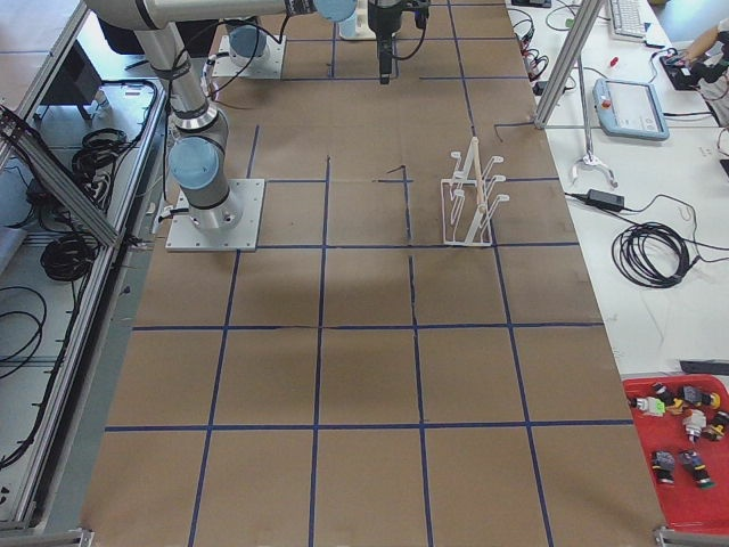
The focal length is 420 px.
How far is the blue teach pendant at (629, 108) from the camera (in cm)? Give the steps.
Endpoints: (595, 105), (663, 112)
Physical size ~ 23.9 cm
Size in the image = sqrt((663 - 595)**2 + (112 - 105)**2) = 68 px
Depth = focal length * physical size / size in the image = 420 * 23.9 / 68 = 147.6 cm
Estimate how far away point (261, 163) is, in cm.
134.0
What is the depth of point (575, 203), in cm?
134.1
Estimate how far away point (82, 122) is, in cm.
235.3
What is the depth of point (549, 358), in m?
1.016
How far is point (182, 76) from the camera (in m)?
0.957
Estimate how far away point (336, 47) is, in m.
1.633
